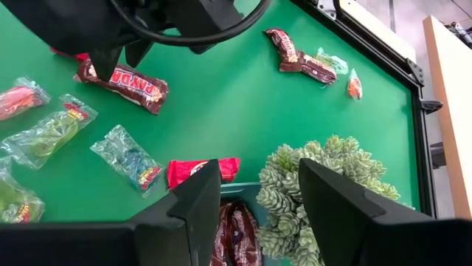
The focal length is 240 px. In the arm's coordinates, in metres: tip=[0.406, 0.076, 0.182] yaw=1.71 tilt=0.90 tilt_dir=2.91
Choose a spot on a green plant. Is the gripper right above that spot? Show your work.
Green plant: pixel (285, 237)
Spot straight below the gripper: (175, 216)
Offset right in the image: about 0.082 m
Offset up in the image: about -0.022 m
Image right, in the arm's axes = (cos(yaw), sin(yaw)) = (cos(1.71), sin(1.71)) = (-0.139, 0.990)
Image up, in the arm's axes = (-sin(yaw), cos(yaw)) = (-0.990, -0.139)
Move = offset right * image right + offset up * image up = 0.082 * (-0.139, 0.990) + (-0.022) * (-0.990, -0.139) = (0.010, 0.084) m
Goal = tip + move = (0.406, 0.076) + (0.010, 0.084) = (0.416, 0.160) m
Length of the move = sqrt(0.010^2 + 0.084^2) = 0.085 m
Lined up (within 0.02 m)? 0.085 >= 0.02, so no
